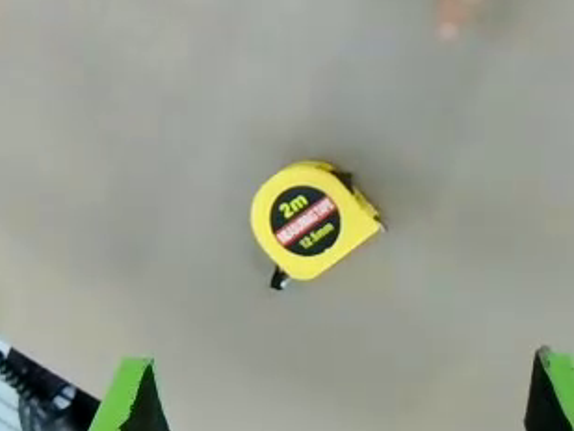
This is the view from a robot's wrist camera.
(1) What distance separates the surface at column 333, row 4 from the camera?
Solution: Looks like 13.4 inches.
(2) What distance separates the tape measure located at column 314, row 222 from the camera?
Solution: Looks like 14.0 inches.
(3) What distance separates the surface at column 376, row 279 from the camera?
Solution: Looks like 15.0 inches.
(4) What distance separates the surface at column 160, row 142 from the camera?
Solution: Looks like 15.2 inches.
